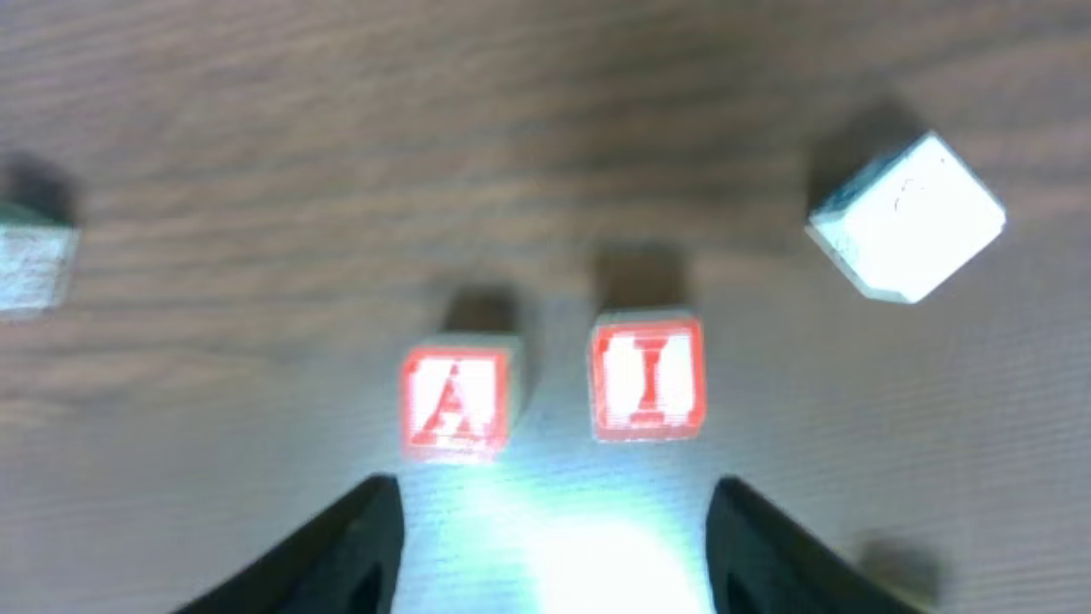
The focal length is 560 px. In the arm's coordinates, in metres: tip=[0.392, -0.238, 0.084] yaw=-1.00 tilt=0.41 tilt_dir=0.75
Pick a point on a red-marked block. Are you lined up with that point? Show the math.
Red-marked block: at (650, 406)
Where the gripper would land: (567, 392)
Gap right in the picture ≈ 0.025 m
Gap up in the picture ≈ 0.003 m
Picture right, in the arm's axes = (cos(yaw), sin(yaw)) = (cos(-1.00), sin(-1.00)) = (0.540, -0.841)
Picture up, in the arm's axes = (-sin(yaw), cos(yaw)) = (0.841, 0.540)
Move = gap right × picture right + gap up × picture up = 0.025 × (0.540, -0.841) + 0.003 × (0.841, 0.540) = (0.016, -0.019) m
Goal = tip + move = (0.392, -0.238) + (0.016, -0.019) = (0.408, -0.257) m
Distance to move = √(0.016² + (-0.019)²) = 0.025 m
Lined up (within 0.02 m)? 0.025 ≥ 0.02, so no
